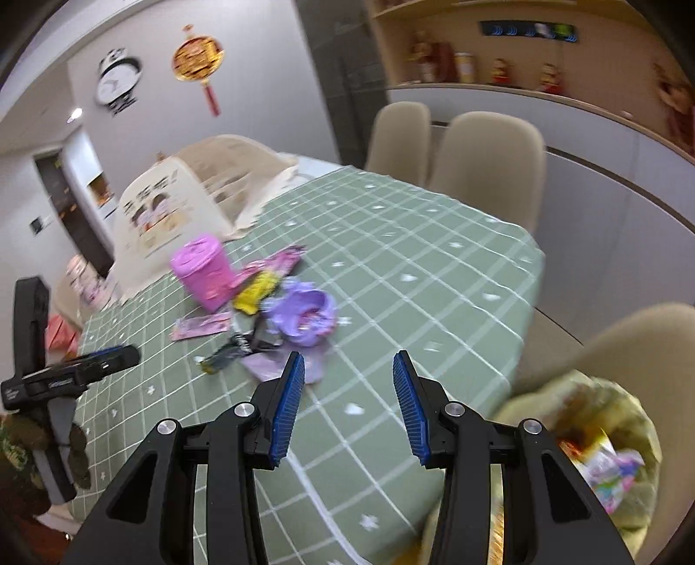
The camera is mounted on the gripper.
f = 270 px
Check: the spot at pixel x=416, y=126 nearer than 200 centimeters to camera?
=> Yes
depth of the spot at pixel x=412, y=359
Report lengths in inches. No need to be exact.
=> 10 inches
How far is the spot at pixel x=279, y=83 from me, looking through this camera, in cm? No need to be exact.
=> 155 centimeters
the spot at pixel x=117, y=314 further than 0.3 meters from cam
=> Yes
